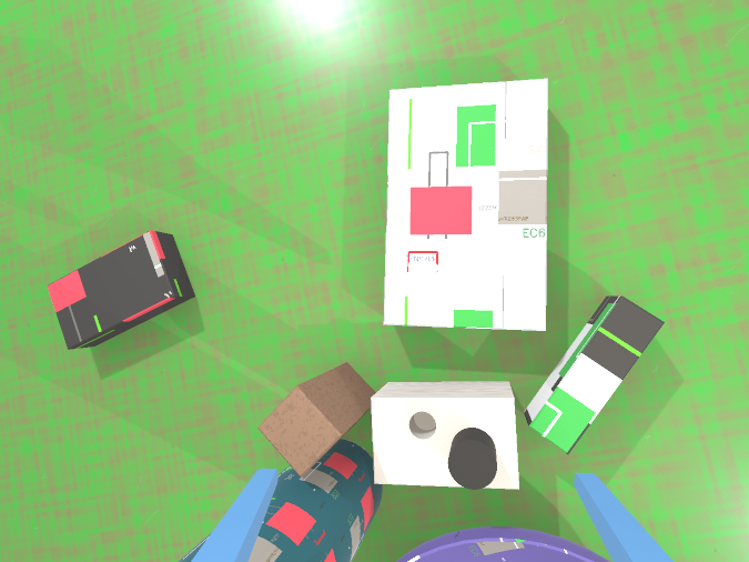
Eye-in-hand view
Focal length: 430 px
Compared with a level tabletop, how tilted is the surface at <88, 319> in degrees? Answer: 0 degrees
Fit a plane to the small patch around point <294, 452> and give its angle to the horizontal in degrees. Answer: 0 degrees
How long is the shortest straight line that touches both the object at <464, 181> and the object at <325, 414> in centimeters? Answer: 4 cm
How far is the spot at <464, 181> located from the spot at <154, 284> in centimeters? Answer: 19 cm
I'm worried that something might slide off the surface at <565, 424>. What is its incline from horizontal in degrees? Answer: 0 degrees
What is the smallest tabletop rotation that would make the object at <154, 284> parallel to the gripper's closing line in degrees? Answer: 25 degrees
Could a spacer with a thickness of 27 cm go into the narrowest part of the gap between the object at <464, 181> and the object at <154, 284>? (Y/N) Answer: N
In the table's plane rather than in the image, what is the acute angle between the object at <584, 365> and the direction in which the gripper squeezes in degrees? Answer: 56 degrees
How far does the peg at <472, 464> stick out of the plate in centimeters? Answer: 2 cm
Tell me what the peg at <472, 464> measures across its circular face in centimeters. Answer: 2 cm
